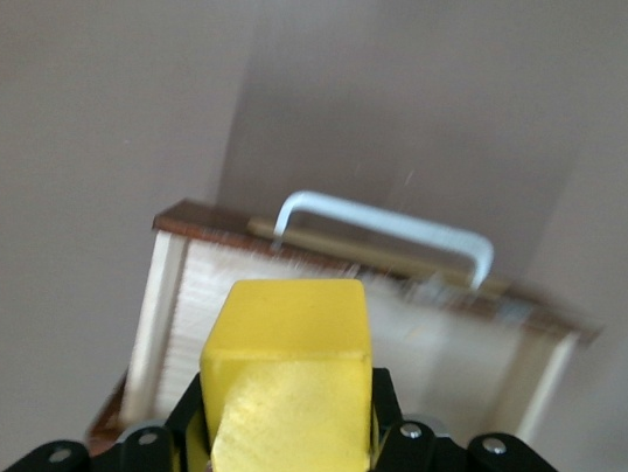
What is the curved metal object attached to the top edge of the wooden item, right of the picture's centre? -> It is a silvery, bar-shaped handle.
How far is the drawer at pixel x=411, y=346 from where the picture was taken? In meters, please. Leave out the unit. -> 0.419
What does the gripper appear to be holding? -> A yellow block
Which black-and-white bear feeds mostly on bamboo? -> The giant panda
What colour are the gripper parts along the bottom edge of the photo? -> Black
